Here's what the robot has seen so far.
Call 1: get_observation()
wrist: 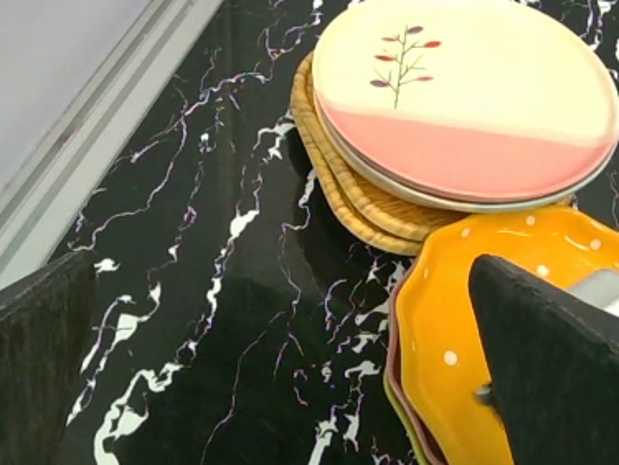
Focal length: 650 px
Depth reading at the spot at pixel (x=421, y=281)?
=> ~391mm.
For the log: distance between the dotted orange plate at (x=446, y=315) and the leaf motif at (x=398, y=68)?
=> ~176mm.
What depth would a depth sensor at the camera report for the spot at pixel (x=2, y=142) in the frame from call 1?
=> ~490mm.
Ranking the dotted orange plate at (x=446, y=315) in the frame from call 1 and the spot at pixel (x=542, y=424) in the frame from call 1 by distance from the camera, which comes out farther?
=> The dotted orange plate at (x=446, y=315) in the frame from call 1.
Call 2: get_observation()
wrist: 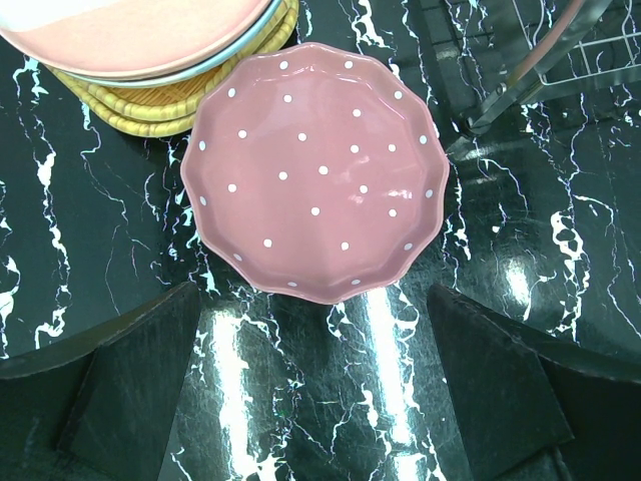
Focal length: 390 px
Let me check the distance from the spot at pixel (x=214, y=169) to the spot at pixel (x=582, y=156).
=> ~317mm.
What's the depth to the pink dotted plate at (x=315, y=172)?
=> ~299mm.
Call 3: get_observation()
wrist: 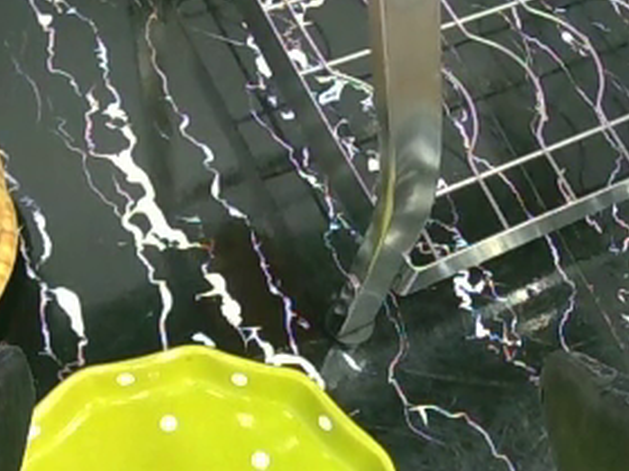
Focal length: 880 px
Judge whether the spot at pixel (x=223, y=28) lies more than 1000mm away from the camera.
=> No.
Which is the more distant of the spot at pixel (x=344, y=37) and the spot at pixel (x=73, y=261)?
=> The spot at pixel (x=344, y=37).
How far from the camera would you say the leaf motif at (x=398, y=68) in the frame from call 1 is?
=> ~449mm.
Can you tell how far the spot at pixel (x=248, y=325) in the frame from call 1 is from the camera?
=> ~432mm.
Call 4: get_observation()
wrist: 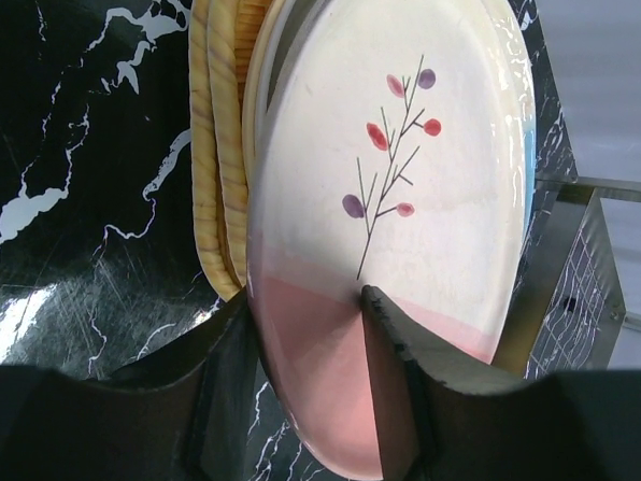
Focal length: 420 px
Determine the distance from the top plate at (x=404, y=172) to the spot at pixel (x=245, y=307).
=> ~90mm.
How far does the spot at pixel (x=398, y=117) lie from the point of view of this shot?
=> ~163mm.
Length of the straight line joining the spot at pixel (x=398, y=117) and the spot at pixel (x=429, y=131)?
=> ~23mm.
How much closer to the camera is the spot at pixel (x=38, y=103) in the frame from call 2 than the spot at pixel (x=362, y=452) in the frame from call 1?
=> 75mm.
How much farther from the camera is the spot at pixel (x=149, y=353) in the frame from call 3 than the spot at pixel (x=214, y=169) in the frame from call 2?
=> 117mm.
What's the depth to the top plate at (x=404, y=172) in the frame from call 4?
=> ~171mm.
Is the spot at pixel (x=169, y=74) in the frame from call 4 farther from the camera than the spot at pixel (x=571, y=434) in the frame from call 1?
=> Yes.
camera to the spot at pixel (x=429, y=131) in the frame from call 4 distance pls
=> ~179mm.
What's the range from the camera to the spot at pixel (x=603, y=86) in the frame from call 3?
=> ~501mm.
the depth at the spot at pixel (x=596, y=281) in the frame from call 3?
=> ~448mm.
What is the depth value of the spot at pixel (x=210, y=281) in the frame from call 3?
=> ~422mm.
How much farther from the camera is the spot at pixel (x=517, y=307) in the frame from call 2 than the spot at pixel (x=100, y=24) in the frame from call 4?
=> 156mm.
